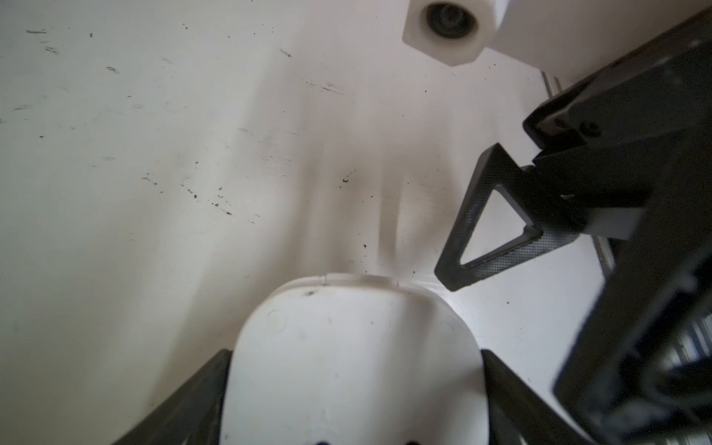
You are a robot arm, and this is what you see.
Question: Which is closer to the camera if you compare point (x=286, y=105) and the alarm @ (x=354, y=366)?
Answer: alarm @ (x=354, y=366)

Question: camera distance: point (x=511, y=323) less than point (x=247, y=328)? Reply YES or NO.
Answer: NO

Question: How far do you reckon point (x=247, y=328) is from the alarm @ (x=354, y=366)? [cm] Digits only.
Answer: 3.6

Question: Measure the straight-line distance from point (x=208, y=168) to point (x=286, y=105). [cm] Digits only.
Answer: 8.4

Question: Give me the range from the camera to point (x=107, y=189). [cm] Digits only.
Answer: 16.2

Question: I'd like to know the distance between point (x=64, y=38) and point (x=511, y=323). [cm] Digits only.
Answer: 40.7

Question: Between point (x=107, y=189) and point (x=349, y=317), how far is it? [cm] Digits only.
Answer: 18.6

